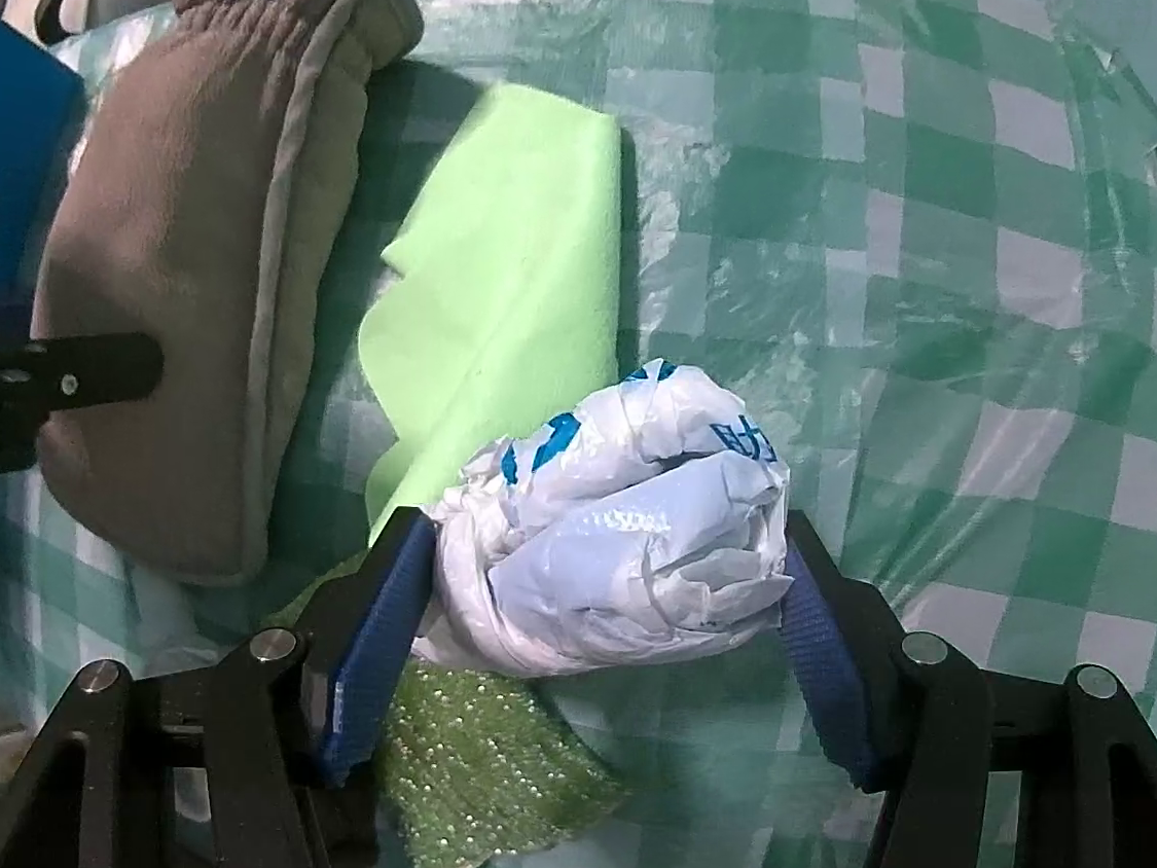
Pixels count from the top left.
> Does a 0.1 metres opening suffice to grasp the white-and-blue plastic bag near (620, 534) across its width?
yes
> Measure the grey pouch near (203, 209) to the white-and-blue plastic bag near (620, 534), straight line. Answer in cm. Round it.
14 centimetres or so.
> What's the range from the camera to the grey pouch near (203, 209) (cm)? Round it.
The grey pouch near (203, 209) sits about 15 centimetres away.
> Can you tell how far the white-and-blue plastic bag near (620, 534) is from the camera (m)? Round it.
Around 0.10 metres.
